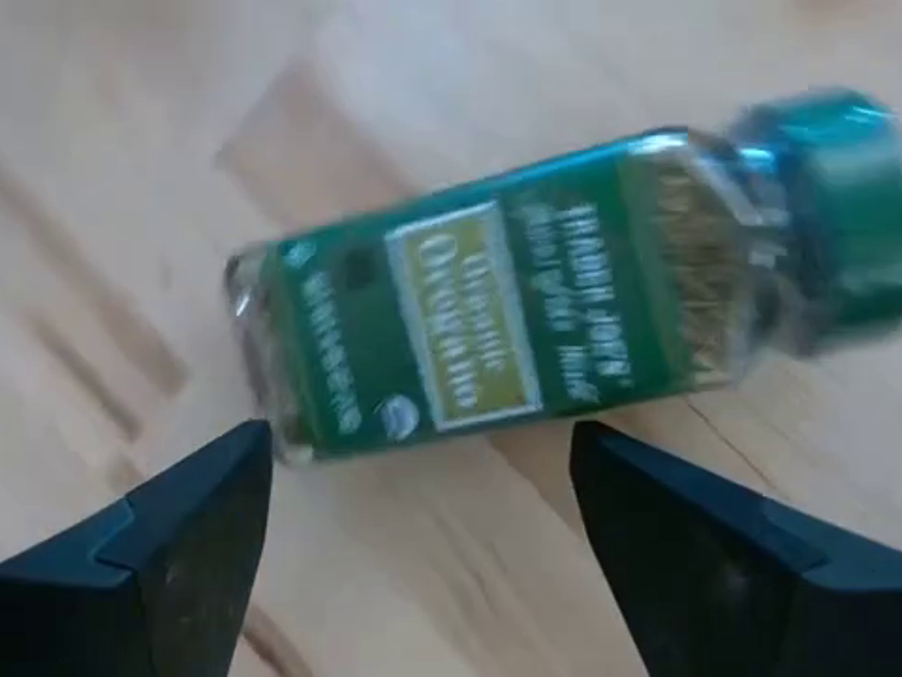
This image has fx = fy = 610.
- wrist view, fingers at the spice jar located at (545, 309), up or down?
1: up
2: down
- 1: up
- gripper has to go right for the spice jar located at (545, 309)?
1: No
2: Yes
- 2: Yes
